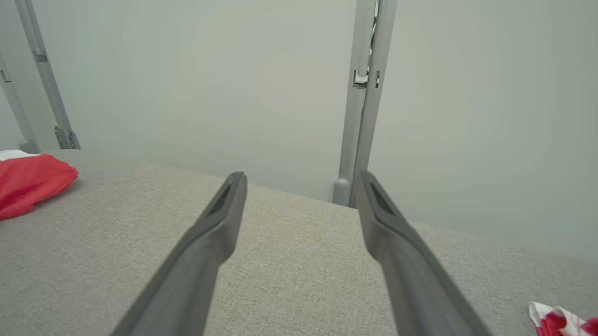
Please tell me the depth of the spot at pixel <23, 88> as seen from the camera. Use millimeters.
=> about 760 millimeters
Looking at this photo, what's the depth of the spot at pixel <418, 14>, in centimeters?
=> about 48.9 centimeters
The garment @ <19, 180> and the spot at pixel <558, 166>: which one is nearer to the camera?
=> the garment @ <19, 180>
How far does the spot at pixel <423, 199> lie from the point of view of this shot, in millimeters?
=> about 653 millimeters
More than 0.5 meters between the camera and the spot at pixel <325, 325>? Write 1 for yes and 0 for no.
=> 0
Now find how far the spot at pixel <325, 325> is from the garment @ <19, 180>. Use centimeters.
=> about 40.4 centimeters
